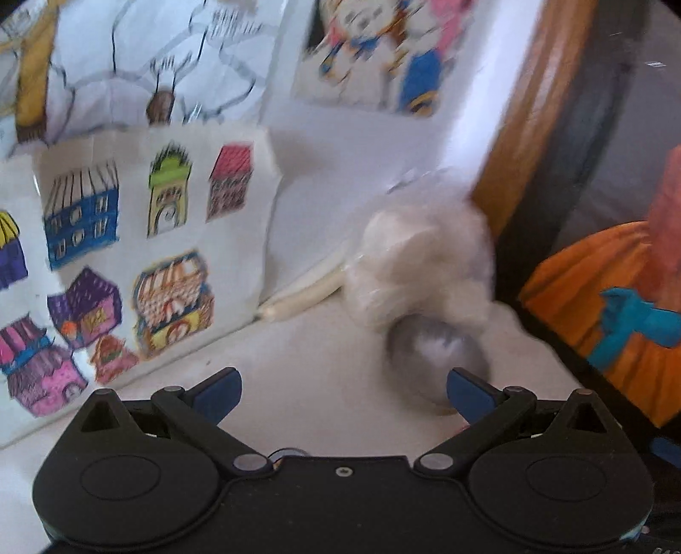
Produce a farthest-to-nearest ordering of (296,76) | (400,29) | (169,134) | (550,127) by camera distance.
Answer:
(550,127)
(400,29)
(296,76)
(169,134)

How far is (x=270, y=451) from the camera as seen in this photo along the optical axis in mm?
249

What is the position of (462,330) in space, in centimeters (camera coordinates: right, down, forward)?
(14.1, 4.3, 36.0)

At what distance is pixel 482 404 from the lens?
0.102 metres

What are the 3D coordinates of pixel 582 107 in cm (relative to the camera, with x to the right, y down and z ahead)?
(48.5, -38.0, 42.4)

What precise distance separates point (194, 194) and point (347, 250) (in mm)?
219

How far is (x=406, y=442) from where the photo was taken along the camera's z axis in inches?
11.32

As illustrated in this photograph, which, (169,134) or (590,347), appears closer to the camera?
(169,134)

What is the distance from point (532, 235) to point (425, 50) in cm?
49.9

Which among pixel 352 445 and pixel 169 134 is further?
pixel 352 445

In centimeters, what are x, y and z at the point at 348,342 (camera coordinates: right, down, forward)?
(0.5, 5.5, 36.5)

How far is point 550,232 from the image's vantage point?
588mm

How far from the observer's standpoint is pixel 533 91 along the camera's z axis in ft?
1.086

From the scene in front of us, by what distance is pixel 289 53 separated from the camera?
7.16 inches

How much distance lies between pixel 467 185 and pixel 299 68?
1.190ft

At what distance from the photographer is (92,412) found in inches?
2.62

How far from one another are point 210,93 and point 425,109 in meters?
0.292

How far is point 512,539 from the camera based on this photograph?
35 mm

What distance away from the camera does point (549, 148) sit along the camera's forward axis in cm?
51.4

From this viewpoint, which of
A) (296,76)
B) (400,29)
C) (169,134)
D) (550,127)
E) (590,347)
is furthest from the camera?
(590,347)

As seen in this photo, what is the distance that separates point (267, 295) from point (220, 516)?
311 millimetres

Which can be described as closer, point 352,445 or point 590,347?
point 352,445

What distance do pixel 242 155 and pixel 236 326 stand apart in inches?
7.24
